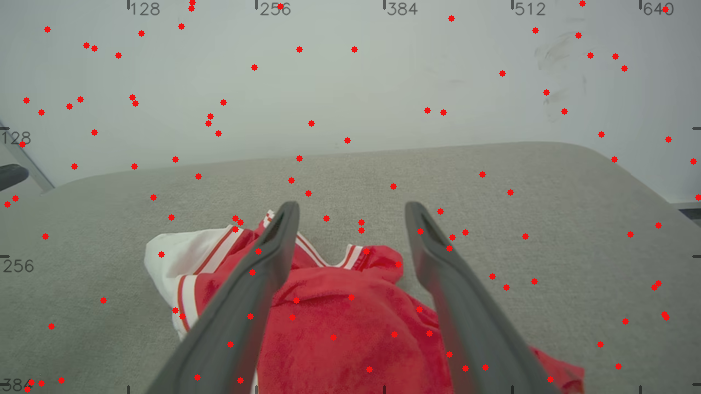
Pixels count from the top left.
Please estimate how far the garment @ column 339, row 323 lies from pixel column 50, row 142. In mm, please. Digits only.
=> 1053
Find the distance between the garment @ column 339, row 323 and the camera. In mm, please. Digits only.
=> 165
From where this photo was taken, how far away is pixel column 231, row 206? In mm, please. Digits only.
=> 371
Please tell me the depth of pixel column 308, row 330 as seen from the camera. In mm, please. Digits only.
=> 167
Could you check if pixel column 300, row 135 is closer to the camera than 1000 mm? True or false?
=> true
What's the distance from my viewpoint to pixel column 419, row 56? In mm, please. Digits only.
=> 529
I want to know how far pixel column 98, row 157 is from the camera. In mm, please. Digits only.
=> 743
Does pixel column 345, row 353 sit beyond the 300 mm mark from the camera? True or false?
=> false
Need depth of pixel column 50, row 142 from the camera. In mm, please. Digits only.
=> 729
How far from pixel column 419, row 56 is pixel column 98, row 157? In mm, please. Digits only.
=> 901
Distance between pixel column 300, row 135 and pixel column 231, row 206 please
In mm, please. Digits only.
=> 321
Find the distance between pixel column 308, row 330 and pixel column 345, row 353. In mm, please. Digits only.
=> 27
